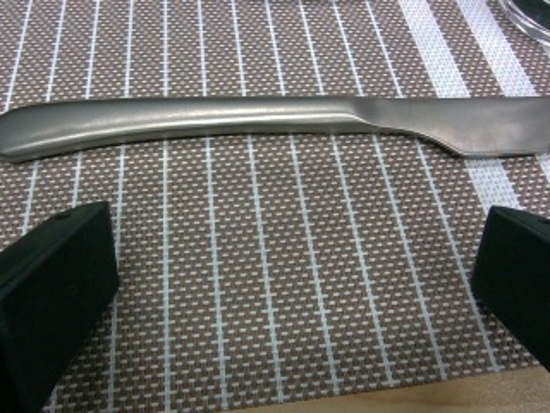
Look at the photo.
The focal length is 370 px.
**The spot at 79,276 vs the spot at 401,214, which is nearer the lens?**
The spot at 79,276 is the nearer one.

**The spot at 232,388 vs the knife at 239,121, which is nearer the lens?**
The spot at 232,388 is the nearer one.

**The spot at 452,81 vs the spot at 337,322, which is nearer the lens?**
The spot at 337,322 is the nearer one.

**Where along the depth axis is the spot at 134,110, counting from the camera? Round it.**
Close to 4 inches.

